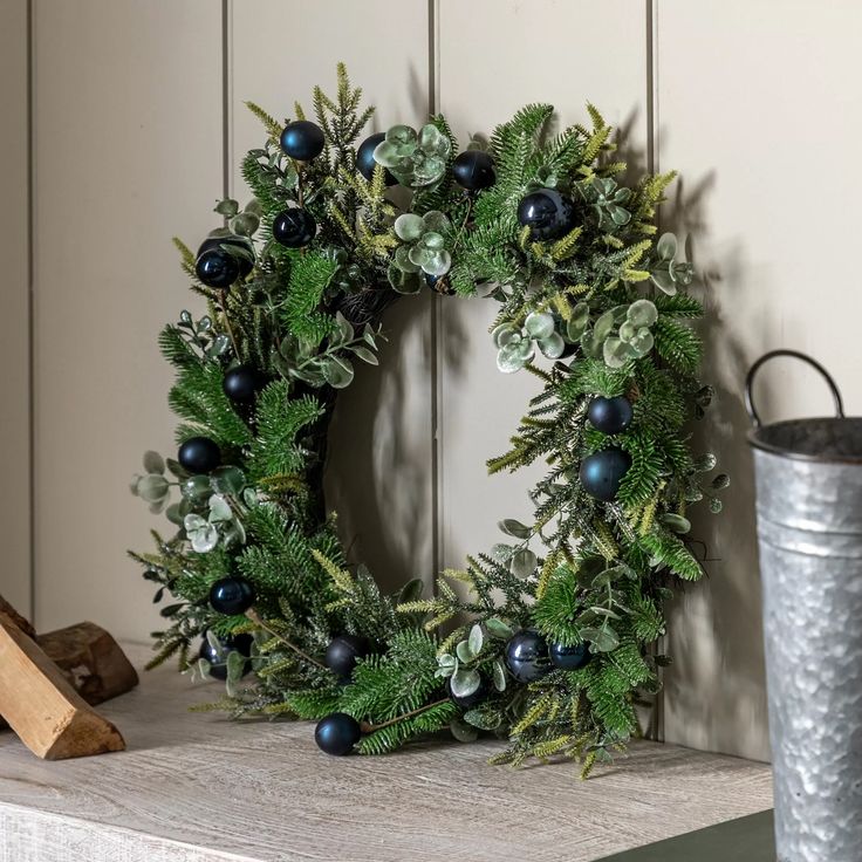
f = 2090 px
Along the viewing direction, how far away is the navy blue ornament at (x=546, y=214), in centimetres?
160.9cm.

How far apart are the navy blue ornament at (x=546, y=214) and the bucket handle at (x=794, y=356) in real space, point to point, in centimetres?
27.3cm.

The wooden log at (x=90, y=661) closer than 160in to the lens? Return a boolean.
True

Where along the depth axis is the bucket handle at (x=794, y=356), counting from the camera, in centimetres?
142.0cm.

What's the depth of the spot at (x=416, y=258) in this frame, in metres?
1.694m.

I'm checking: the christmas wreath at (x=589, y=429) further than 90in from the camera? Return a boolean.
False

